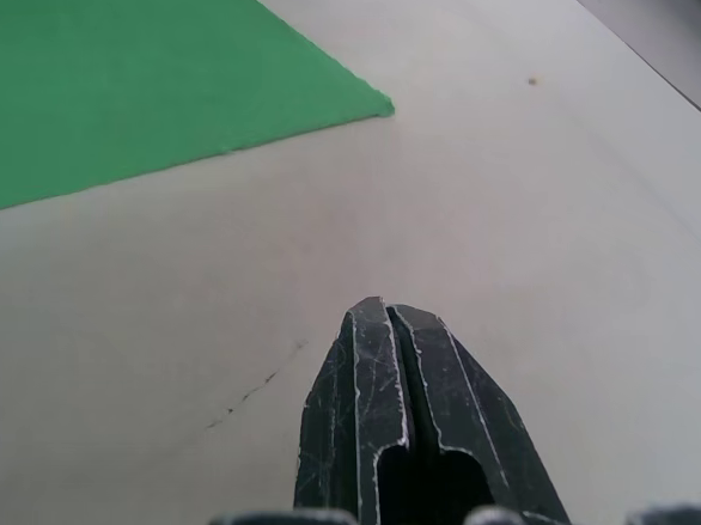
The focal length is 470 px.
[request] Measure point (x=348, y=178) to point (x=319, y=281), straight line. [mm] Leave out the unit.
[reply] 37
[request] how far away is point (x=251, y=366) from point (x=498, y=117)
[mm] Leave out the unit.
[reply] 128
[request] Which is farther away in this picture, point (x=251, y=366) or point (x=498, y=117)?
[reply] point (x=498, y=117)
